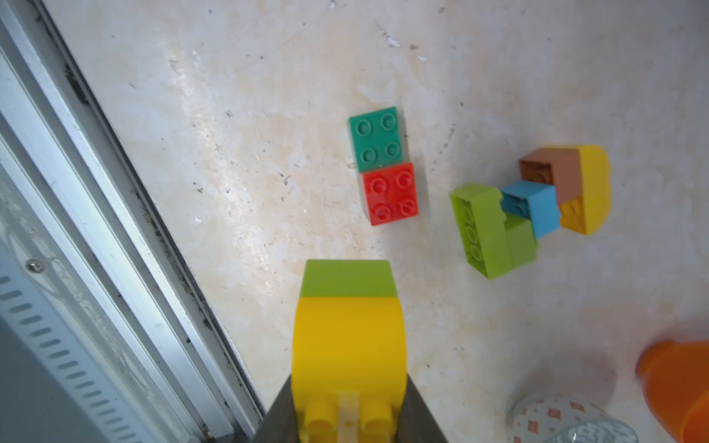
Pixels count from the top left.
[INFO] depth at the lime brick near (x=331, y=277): 3 inches
